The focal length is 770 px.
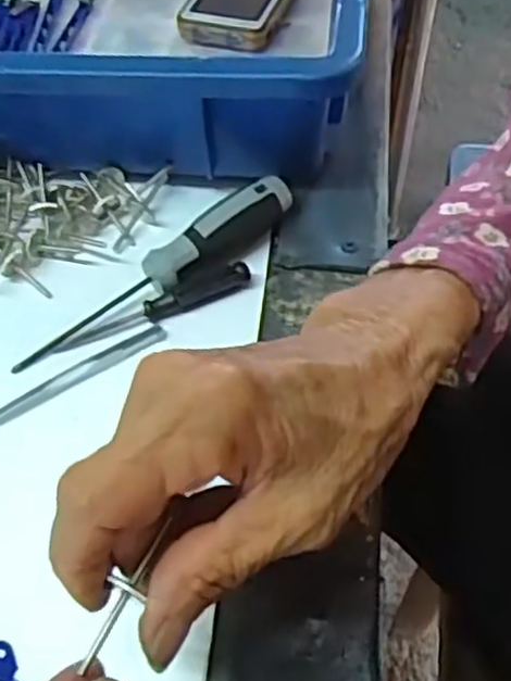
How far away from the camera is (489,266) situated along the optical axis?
25.0 cm

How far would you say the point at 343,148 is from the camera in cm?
40.7

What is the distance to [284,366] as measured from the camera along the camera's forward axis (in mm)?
204

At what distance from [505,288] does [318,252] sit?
12.3 cm

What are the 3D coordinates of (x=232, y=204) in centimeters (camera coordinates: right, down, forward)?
(-1.1, -6.3, 35.5)

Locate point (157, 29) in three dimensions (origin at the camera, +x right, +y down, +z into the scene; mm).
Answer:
(-62, -196, 478)

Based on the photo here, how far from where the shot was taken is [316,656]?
0.249 metres

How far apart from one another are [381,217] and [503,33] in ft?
5.132

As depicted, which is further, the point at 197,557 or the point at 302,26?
the point at 302,26

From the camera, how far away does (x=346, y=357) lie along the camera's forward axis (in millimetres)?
218

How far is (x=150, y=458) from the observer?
185mm

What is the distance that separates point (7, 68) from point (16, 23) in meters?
0.175

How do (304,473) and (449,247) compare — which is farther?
(449,247)

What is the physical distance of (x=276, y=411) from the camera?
19.5cm

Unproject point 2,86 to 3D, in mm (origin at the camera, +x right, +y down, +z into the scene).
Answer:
(-115, -116, 342)

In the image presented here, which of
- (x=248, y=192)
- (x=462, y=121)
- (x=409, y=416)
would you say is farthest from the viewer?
(x=462, y=121)

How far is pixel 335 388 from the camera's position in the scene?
0.683ft

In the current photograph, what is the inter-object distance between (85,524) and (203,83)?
0.210m

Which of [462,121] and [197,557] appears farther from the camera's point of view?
[462,121]

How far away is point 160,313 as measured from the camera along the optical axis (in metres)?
0.341

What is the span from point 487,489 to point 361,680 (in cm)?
23.3

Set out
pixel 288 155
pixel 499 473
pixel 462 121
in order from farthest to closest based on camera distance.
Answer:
pixel 462 121 → pixel 499 473 → pixel 288 155

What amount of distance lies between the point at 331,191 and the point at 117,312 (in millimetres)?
121
